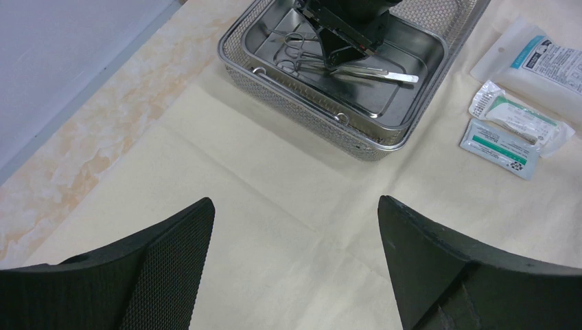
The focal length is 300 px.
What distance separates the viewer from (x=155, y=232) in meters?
0.10

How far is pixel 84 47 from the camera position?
16.09 inches

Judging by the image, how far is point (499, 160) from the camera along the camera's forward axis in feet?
1.24

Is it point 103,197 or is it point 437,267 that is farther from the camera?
point 103,197

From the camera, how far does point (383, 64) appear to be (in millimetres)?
420

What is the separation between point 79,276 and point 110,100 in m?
0.43

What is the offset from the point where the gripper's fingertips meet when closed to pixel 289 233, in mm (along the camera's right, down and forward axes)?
(-7, 62, 203)

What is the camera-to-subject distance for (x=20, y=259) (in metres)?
0.34

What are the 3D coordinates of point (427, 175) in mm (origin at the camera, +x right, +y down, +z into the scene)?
(166, 13, 374)

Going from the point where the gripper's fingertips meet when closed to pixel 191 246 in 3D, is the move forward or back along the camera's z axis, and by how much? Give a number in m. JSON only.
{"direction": "back", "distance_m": 0.033}

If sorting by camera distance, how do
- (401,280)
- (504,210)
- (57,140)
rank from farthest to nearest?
(57,140), (504,210), (401,280)

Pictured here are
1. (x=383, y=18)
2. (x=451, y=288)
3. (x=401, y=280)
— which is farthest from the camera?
(x=383, y=18)

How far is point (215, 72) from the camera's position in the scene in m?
0.42

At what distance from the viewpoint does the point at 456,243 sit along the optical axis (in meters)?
0.09

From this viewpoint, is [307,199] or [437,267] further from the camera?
[307,199]

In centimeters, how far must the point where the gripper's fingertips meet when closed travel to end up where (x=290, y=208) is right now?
21.5

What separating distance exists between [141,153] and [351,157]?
0.27 m

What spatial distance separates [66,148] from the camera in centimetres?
38.8

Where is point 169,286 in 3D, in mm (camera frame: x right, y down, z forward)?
(-41, 39, 96)

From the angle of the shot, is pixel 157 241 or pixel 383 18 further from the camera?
pixel 383 18

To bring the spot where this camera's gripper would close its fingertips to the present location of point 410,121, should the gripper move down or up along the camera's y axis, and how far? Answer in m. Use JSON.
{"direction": "up", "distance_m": 0.068}

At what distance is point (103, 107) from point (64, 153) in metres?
0.08

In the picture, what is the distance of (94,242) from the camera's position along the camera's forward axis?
350mm

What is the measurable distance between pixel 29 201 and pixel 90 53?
0.707 ft

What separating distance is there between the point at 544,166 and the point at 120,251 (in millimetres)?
474

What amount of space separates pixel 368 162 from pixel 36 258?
415 mm

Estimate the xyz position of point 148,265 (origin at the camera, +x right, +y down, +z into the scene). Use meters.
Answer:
(-0.041, 0.028, 0.083)
